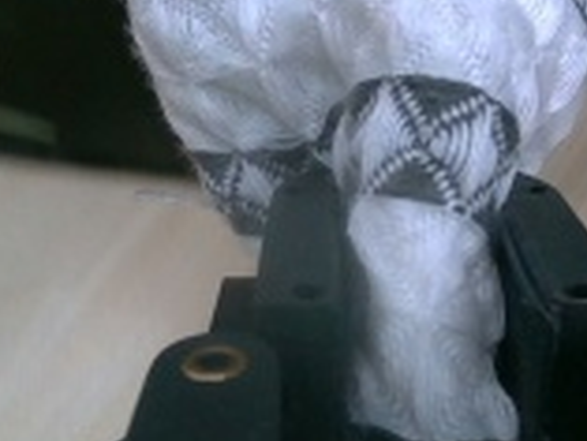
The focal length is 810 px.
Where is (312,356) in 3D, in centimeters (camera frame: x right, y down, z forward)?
(0.2, 1.1, 6.9)

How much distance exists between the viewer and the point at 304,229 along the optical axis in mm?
79

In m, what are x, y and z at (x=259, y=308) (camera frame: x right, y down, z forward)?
(-0.003, 0.007, 0.070)

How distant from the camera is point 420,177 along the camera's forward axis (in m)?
0.073

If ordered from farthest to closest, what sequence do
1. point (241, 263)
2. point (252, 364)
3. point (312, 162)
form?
point (241, 263) → point (312, 162) → point (252, 364)

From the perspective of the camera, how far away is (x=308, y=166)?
91mm

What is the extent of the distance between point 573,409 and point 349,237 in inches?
0.99

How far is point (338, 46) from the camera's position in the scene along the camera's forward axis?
80mm

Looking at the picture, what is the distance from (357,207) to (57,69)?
14.5cm

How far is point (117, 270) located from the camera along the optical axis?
0.744 feet

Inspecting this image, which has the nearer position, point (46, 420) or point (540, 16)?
point (540, 16)

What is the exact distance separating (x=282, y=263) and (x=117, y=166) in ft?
0.549

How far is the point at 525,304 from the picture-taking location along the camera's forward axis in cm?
7.3

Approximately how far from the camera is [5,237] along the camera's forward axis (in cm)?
22.6

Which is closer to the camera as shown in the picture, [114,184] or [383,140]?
[383,140]

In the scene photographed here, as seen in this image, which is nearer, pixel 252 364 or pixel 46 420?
pixel 252 364

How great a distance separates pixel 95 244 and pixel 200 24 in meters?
0.154

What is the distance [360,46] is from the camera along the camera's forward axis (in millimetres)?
78

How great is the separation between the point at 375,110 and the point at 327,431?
0.095ft

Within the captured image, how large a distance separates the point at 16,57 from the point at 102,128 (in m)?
0.030

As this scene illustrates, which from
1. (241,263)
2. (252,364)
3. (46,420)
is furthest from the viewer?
(241,263)

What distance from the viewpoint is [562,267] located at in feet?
0.240

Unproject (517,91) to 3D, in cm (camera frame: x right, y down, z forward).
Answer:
(2.2, -1.3, 7.9)
